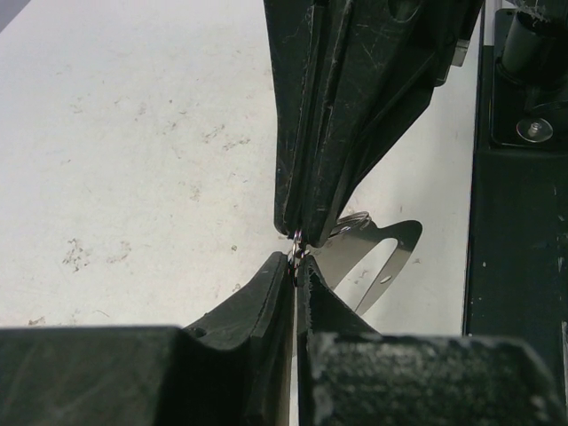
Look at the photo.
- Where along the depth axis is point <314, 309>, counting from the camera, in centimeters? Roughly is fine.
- The camera is 9 centimeters from point <314, 309>.
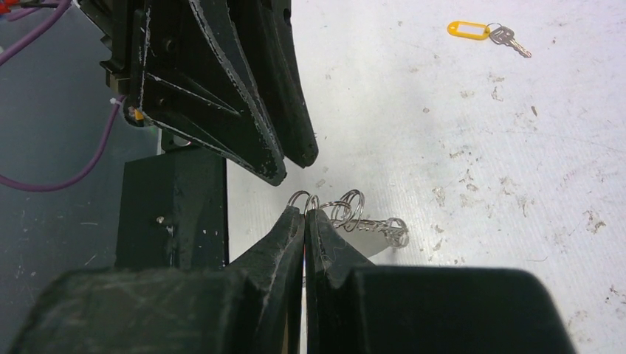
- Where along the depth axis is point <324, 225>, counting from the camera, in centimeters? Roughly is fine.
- The camera is 12 centimeters from point <324, 225>.
